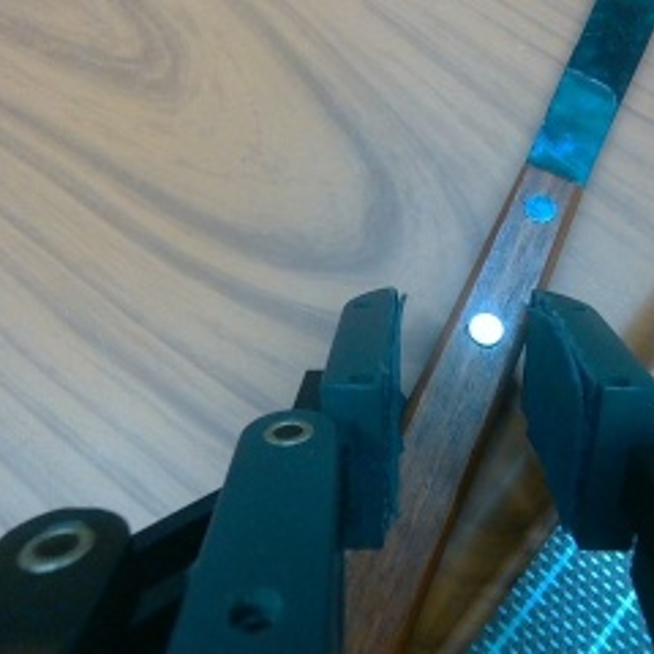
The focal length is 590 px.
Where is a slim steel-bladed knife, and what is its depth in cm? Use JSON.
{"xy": [461, 380], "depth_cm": 10.1}
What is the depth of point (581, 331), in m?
0.08
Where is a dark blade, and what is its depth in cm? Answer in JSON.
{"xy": [619, 44], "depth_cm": 13.2}
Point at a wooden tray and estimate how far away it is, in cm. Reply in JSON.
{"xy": [143, 173], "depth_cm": 12.5}
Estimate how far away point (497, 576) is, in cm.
9.1
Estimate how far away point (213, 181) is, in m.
0.12
